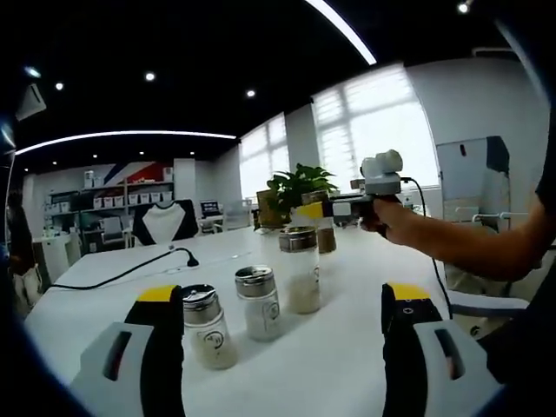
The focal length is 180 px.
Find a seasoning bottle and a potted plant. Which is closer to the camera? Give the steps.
Seasoning bottle: pixel (255, 286), depth ≈ 17.5 cm
Potted plant: pixel (288, 186), depth ≈ 99.3 cm
Comparison: 17.5 < 99.3
Answer: seasoning bottle
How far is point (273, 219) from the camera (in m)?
1.157
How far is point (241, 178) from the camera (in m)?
4.416
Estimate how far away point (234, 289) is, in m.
0.328
